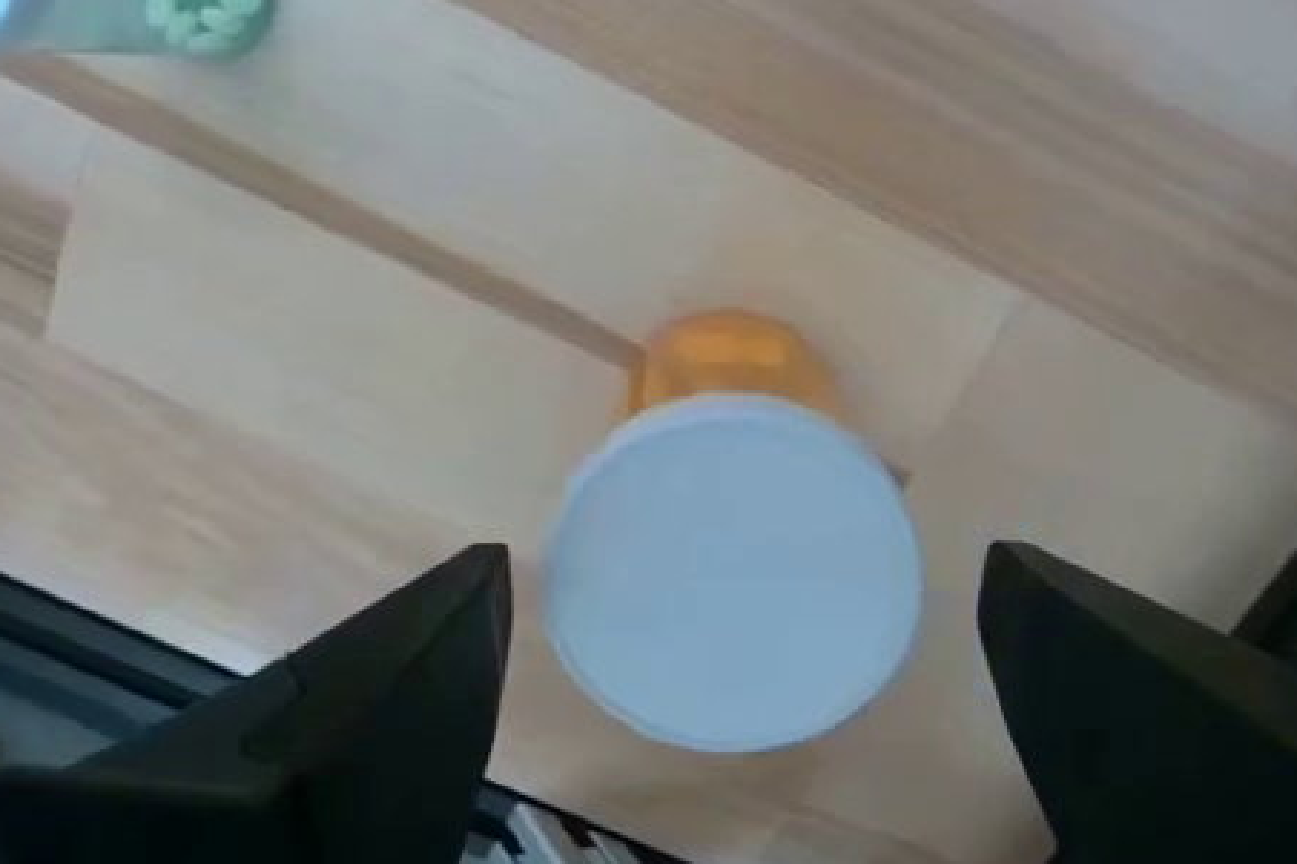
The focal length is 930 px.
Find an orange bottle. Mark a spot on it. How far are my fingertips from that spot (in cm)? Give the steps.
Where the fingertips would meet: at (753, 582), depth ≈ 10.9 cm
Orange bottle: at (736, 569), depth ≈ 10.6 cm
Forward = object depth − fingertip depth = 10.6 − 10.9 = -0.3 cm
Right of the fingertips ≈ -0.2 cm
Down from the fingertips ≈ -0.2 cm
Total distance = √(forward² + right² + down²) = √((-0.3)² + (-0.2)² + (-0.2)²) = 0.4 cm
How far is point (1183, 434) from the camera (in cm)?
16.5
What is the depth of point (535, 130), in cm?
15.4
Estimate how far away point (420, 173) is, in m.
0.158
